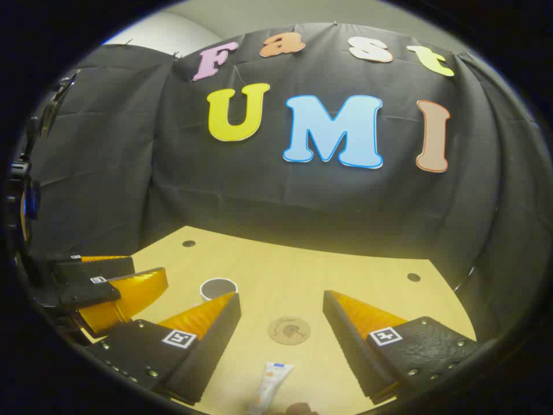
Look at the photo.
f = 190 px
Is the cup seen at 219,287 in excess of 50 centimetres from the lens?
No
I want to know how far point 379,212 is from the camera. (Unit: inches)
23.4 inches
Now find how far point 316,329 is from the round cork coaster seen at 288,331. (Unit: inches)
2.3 inches
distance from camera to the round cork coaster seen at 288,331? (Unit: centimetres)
29.1 centimetres
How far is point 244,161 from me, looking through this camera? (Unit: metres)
0.770 metres
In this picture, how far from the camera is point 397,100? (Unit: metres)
0.462 metres
